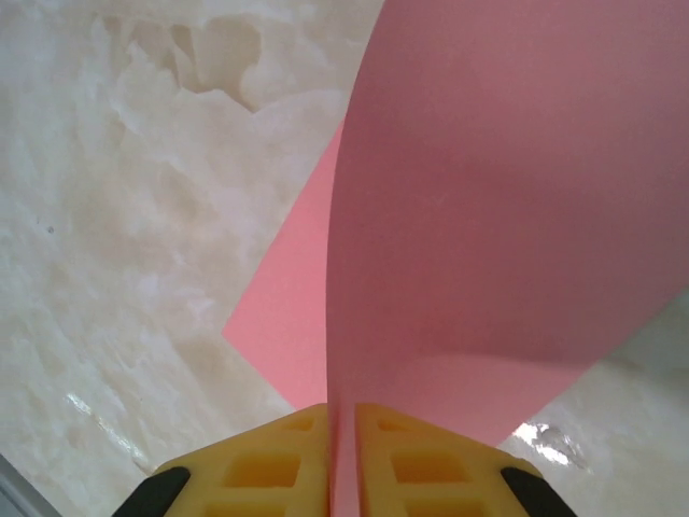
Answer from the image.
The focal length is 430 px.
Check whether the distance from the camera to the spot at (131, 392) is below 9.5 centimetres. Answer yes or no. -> No.
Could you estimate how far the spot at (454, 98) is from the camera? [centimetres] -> 11.0 centimetres.
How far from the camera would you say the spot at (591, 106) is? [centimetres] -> 9.7 centimetres.
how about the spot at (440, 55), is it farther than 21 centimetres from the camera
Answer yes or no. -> No.
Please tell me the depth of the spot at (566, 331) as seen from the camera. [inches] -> 4.3 inches.
